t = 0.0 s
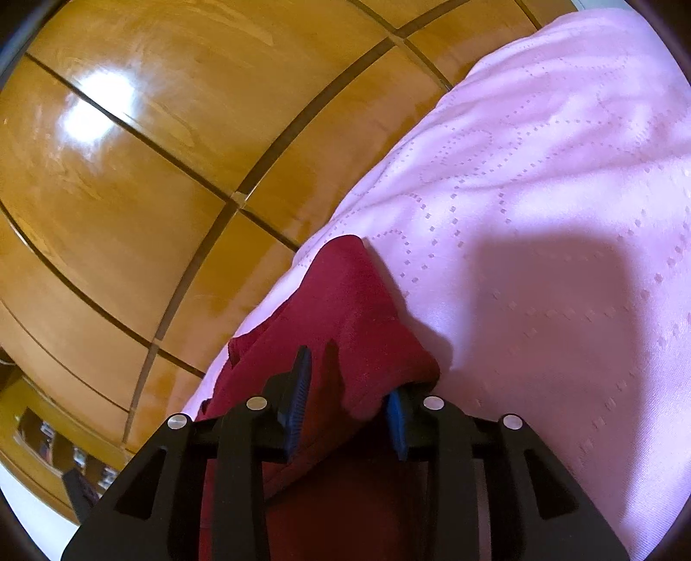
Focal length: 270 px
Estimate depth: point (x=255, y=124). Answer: Roughly 0.337 meters.
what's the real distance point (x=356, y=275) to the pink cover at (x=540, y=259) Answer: Roughly 0.109 meters.
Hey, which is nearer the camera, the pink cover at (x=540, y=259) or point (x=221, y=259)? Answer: It looks like the pink cover at (x=540, y=259) is nearer.
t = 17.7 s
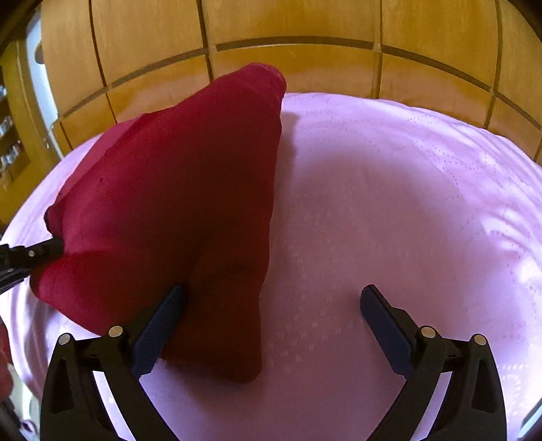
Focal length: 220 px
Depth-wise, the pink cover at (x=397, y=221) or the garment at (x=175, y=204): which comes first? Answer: The garment.
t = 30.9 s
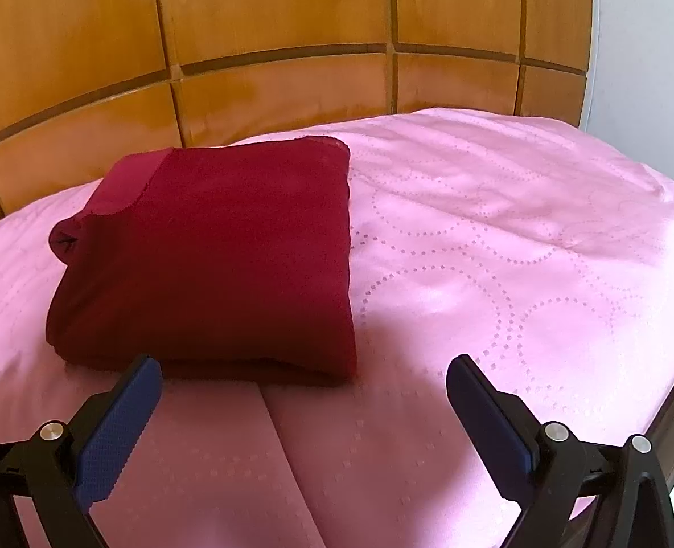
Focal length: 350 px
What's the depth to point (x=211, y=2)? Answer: It's about 0.385 meters away.
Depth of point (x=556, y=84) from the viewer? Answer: Maybe 0.695 meters.
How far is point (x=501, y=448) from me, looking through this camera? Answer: Around 0.077 meters.
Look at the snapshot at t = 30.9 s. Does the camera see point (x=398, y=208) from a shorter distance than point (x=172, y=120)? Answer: yes
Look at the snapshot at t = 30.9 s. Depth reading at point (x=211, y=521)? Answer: Point (x=211, y=521) sits about 0.129 meters away.
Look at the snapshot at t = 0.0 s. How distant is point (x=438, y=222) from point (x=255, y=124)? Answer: Best guess: 0.329 meters.
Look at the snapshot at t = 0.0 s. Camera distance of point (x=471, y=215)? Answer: I'd estimate 0.157 meters.
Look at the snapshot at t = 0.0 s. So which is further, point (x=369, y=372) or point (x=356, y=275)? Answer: Point (x=356, y=275), I'd say.
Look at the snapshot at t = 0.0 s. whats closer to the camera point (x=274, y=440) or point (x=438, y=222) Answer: Point (x=274, y=440), by the look of it.
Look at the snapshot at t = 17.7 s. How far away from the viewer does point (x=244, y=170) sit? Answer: 0.136 meters, roughly.
